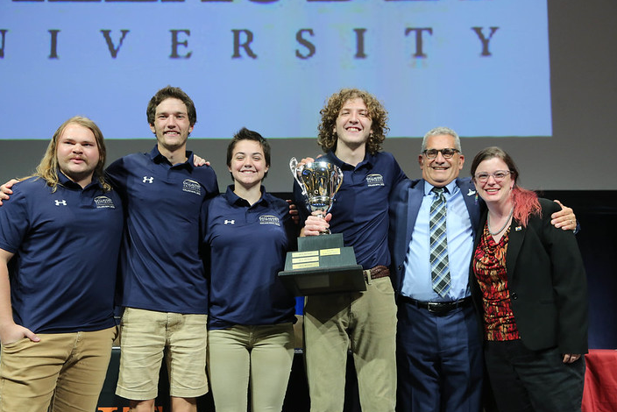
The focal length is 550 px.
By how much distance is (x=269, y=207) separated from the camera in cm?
290

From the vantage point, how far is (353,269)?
2.33 metres

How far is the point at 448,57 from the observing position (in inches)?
167

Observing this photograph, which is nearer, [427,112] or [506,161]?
[506,161]

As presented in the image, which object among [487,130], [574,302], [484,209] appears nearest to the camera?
[574,302]

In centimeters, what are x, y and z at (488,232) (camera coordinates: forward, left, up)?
(275, -91, -13)

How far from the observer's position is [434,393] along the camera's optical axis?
2.79 meters

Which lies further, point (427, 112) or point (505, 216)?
point (427, 112)

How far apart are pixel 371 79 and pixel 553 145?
149cm

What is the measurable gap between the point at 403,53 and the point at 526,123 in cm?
108

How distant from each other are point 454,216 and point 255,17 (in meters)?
2.36

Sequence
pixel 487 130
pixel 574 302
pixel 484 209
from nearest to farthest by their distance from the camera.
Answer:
pixel 574 302, pixel 484 209, pixel 487 130

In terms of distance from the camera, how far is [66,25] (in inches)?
167

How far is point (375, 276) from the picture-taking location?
8.89 feet

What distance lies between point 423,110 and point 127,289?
2.62 meters

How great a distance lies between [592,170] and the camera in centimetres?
422

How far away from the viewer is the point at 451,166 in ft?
9.66

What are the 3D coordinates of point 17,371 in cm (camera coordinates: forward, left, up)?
(241, 128, -73)

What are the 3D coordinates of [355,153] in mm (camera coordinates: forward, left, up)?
(2940, -252, 279)

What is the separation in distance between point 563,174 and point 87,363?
3.56m

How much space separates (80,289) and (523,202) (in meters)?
2.14

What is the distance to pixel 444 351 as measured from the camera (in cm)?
277
